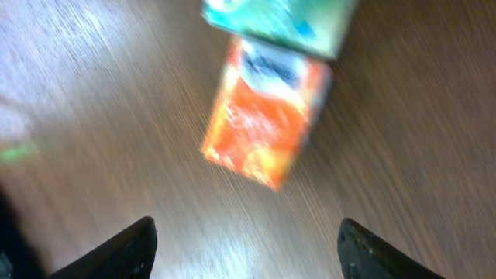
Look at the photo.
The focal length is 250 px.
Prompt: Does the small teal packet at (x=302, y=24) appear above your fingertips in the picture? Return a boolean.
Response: True.

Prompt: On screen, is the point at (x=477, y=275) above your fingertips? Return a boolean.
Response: False.

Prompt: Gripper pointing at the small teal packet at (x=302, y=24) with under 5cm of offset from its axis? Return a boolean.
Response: False

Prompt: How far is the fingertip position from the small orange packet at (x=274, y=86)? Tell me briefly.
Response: The separation between the fingertips and the small orange packet at (x=274, y=86) measures 8cm.

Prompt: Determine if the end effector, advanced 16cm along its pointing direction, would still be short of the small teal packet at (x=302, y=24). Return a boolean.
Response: False

